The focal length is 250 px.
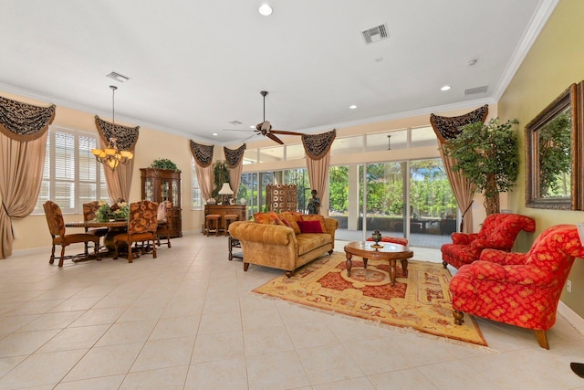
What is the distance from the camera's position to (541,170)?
3.09 m

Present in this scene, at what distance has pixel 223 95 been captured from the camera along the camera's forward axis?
5.07m

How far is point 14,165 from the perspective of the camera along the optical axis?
4684 mm

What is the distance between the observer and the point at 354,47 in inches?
136

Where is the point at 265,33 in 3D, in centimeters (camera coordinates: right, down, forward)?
(-33, -208, 316)

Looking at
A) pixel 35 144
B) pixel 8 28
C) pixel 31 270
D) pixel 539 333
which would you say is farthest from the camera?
pixel 35 144

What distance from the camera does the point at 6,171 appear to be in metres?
4.62

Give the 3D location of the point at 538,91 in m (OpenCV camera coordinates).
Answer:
(3.12, -1.30, 3.10)

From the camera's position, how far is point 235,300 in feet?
9.45

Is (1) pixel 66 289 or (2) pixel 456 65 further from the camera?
(2) pixel 456 65

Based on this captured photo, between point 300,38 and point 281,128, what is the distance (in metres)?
3.99

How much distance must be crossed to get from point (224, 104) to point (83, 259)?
4.10 metres

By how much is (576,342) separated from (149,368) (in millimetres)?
3396

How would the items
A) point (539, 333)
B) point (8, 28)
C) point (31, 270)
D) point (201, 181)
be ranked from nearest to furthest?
1. point (539, 333)
2. point (8, 28)
3. point (31, 270)
4. point (201, 181)

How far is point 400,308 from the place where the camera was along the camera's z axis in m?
2.64

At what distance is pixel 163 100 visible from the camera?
5.30 metres

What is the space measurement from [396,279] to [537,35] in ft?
11.8

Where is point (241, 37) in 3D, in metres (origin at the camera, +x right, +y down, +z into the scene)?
(-0.67, -2.08, 3.25)

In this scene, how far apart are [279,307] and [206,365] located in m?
1.05

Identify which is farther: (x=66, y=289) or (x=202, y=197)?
(x=202, y=197)

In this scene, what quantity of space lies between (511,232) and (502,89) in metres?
2.91

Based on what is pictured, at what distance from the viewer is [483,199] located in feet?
17.1

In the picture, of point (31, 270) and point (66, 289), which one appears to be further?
point (31, 270)
